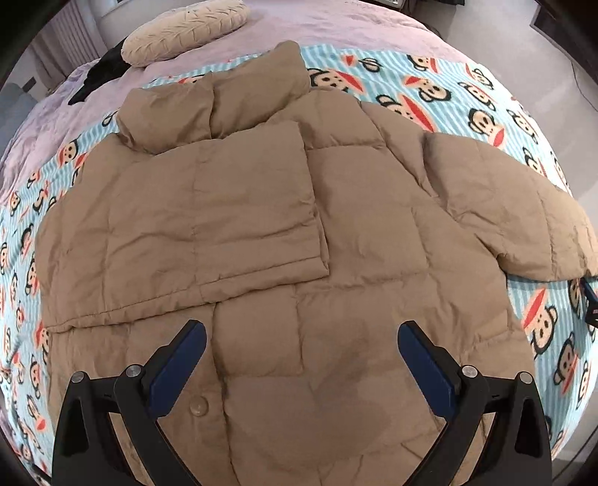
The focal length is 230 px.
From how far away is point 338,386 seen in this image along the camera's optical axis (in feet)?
0.425

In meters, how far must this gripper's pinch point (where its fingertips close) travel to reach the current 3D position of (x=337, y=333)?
0.032

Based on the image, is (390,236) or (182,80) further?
(182,80)

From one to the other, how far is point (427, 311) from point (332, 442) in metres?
0.109

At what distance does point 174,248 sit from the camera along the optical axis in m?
0.156

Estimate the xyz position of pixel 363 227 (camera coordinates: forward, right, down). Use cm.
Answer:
(16.9, 4.7, -2.1)

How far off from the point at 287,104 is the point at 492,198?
0.232 meters

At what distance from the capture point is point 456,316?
13.8cm

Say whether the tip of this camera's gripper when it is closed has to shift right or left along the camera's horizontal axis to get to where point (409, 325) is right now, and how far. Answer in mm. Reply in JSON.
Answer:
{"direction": "right", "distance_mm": 50}

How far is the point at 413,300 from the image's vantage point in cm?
14.5

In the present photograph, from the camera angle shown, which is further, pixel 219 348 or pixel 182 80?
pixel 182 80

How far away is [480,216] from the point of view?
0.543 feet

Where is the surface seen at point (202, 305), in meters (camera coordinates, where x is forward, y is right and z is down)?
(0.154, -0.072, 0.036)

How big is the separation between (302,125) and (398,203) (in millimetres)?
115

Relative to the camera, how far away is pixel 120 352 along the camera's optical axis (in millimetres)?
139

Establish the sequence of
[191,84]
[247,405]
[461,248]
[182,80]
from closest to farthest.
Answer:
[247,405] → [461,248] → [191,84] → [182,80]

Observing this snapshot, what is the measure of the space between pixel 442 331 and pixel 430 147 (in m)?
0.180

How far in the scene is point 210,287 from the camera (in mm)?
152

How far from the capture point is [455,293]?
5.62 inches

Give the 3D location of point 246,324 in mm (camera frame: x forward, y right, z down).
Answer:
(149, -37, 47)

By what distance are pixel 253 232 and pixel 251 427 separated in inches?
5.37

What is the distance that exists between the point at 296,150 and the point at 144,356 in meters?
0.208

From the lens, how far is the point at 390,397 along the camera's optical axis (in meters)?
0.123

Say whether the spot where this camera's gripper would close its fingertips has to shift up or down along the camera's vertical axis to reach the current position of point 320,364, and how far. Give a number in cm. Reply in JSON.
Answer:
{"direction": "down", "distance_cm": 3.6}

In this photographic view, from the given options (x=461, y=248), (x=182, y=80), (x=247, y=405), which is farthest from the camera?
(x=182, y=80)

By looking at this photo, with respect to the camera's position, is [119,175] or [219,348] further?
[119,175]

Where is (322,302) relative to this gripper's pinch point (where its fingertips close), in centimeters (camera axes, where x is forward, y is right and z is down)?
(2.2, 1.5, -0.3)
